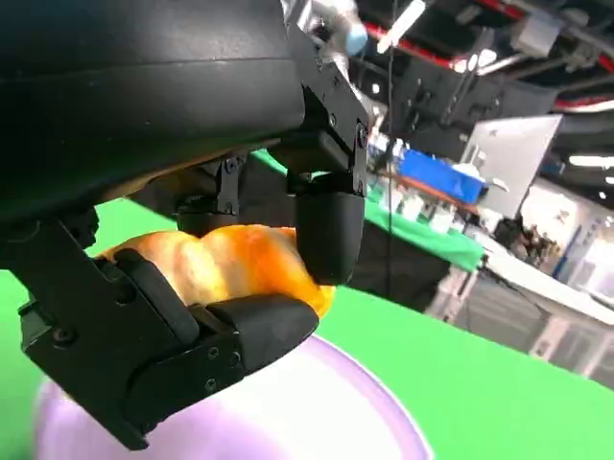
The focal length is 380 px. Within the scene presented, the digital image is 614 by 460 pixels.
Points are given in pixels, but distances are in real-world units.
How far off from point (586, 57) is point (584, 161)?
58.81 inches

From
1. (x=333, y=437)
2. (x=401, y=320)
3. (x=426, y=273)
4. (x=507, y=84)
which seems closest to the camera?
(x=333, y=437)

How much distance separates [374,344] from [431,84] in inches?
90.56

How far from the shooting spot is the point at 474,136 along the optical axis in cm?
162.3

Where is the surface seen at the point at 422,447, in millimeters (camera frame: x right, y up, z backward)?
(62, -123, -212)

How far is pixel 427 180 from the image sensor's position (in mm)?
1057

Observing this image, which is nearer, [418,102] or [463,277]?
[463,277]

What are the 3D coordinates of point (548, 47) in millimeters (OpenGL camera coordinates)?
(2411, 1891, -3814)

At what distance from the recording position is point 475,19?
454.4cm

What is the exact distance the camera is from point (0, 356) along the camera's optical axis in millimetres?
189

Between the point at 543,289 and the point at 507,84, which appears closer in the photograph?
the point at 543,289

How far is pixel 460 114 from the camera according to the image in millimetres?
2226

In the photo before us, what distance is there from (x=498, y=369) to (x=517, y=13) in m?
4.790

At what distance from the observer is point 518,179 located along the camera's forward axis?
124.6cm

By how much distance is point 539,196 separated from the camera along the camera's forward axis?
5.225 m

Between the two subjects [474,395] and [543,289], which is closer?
[474,395]

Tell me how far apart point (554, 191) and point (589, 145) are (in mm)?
701

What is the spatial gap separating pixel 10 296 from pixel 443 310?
971mm

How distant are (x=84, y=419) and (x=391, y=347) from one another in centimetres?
27.7

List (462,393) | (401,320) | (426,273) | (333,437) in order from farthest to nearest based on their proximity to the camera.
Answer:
(426,273), (401,320), (462,393), (333,437)

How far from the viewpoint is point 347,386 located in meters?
0.261

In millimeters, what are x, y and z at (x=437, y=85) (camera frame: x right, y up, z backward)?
(766, 893, -2292)

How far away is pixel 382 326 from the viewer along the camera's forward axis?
418 mm
